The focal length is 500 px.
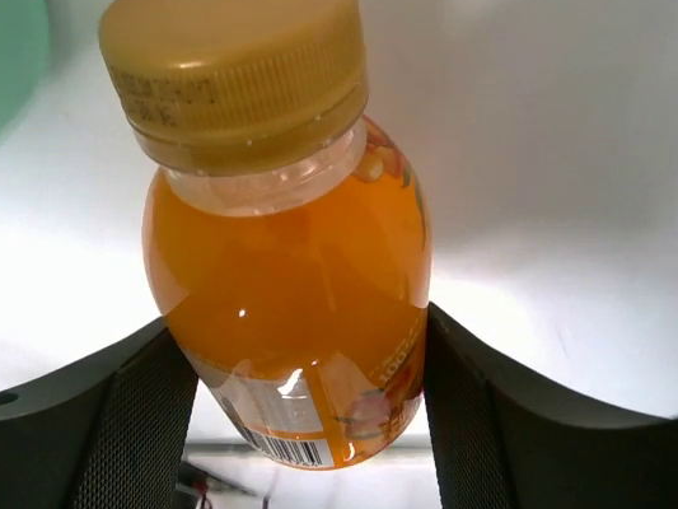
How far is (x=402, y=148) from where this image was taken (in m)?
0.16

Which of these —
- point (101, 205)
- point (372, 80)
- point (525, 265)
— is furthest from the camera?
point (101, 205)

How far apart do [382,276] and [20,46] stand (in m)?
0.13

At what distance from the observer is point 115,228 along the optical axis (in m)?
0.24

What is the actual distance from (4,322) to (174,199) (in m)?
0.38

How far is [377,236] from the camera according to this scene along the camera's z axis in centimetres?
9.5

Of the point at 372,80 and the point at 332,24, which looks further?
the point at 372,80

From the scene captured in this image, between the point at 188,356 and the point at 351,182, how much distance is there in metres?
0.06

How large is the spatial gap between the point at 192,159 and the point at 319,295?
3.3 cm

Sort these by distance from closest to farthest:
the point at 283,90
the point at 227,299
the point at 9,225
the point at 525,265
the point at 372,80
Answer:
1. the point at 283,90
2. the point at 227,299
3. the point at 372,80
4. the point at 525,265
5. the point at 9,225

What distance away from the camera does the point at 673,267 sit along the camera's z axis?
0.550 feet

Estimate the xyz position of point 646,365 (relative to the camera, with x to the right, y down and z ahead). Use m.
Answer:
(0.133, 0.048, 0.214)

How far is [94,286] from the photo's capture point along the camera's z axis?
11.66 inches

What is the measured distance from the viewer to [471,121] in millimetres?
145

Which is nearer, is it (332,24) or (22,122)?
(332,24)

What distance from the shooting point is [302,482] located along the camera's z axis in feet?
1.71

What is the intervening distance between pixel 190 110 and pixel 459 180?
0.11 meters

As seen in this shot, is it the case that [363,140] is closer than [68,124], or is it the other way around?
[363,140]

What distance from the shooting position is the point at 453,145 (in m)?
0.15

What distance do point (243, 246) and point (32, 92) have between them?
4.70 inches

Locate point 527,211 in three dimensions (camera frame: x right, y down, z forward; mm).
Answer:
(62, -14, 165)

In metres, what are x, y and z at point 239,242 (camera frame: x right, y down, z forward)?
(-0.018, -0.002, 0.090)

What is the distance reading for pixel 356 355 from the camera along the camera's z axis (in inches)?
4.03
